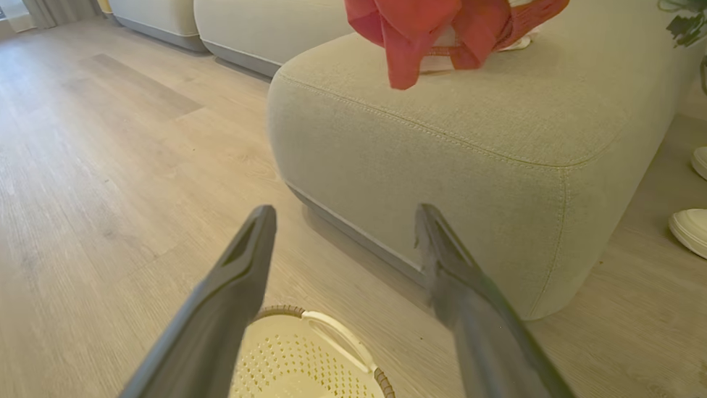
Operator: What distance separates the point at (116, 112) from the camera? Round it.
Robot: 134 cm
Operator: How far is the basket @ (300, 387) from me, looking through this camera? Round it.
Robot: 52 cm
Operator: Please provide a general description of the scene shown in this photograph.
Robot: The photograph shows an indoor space with pale upholstered furniture standing on a wooden-looking floor. Some fabric rests on top of the nearest upholstered piece, and a container sits on the floor below it. Two gripper fingers extend into the view from the bottom edge.
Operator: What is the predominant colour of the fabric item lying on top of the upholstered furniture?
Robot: Red.
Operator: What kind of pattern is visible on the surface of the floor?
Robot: A wood-grain plank pattern.
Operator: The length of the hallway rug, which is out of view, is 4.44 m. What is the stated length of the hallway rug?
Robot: The stated length of the hallway rug is 4.44 m.
